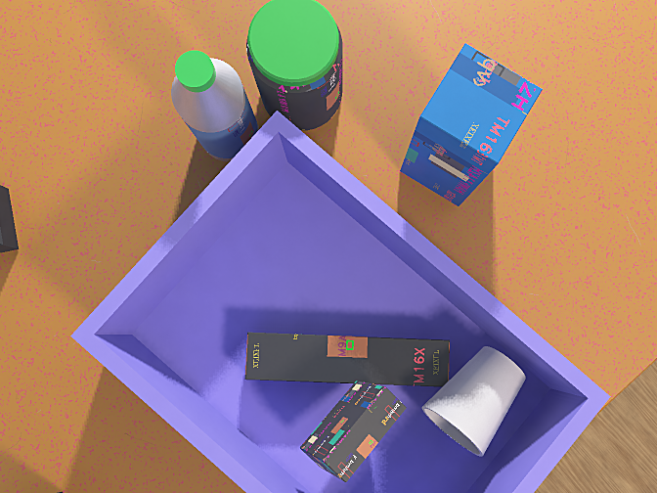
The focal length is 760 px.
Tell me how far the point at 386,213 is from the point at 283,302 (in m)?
0.169

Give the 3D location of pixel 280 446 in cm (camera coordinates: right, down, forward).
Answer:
(-4.8, 19.7, 75.0)

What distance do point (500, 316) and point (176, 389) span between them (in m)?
0.299

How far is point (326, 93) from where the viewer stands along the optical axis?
69.2cm

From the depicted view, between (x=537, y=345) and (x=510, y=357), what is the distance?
0.118 meters

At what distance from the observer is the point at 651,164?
78.0cm

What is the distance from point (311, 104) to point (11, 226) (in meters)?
0.327

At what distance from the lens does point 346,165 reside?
2.575 feet

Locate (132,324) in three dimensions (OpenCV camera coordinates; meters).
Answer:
(-0.187, 0.074, 0.736)

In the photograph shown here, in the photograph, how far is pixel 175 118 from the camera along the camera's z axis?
0.793 m

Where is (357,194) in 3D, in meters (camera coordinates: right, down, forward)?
(0.025, -0.046, 0.659)

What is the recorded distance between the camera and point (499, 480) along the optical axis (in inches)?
26.81

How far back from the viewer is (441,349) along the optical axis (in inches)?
28.29

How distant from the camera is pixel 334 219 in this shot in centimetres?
77.5

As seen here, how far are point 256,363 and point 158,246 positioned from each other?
14.9 cm

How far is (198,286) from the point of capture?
0.770 m

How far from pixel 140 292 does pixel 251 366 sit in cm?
12.5

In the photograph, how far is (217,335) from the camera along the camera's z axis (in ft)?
2.506
